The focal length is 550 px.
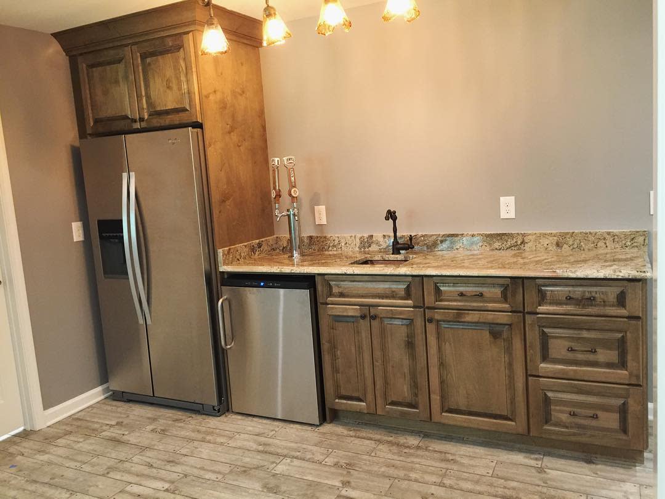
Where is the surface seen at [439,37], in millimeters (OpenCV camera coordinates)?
(592, -1173, 3066)

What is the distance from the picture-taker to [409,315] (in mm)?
2721

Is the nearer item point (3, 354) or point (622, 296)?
point (622, 296)

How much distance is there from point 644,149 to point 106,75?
9.77ft

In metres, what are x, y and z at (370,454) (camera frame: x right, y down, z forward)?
(0.18, 1.00, 2.70)

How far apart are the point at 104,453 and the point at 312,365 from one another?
118cm

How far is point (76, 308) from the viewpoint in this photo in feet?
11.5

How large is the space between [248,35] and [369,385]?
2187mm

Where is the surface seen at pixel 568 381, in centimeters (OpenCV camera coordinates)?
(104, 58, 243)

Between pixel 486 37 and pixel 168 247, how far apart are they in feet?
6.95

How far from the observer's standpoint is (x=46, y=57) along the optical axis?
3.32m

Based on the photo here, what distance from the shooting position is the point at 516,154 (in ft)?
9.77

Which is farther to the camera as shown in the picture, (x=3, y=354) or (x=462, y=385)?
(x=3, y=354)

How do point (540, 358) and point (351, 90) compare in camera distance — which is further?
point (351, 90)

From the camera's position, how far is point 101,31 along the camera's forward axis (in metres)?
3.20

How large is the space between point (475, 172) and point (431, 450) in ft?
4.92

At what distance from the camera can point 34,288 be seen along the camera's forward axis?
3252mm

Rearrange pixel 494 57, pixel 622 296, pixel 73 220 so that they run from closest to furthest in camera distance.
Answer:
pixel 622 296
pixel 494 57
pixel 73 220

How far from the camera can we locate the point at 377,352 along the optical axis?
9.30 ft

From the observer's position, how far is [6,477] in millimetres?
2748

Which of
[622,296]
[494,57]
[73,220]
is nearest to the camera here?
[622,296]

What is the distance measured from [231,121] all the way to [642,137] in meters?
2.21

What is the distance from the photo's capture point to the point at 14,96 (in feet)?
10.4
